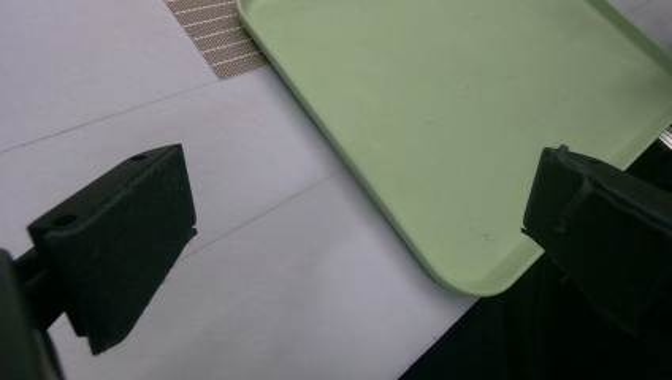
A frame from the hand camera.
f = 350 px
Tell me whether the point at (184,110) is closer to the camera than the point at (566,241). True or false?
false

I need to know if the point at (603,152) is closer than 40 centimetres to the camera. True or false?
true

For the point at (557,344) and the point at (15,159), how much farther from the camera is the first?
approx. 2.7 centimetres

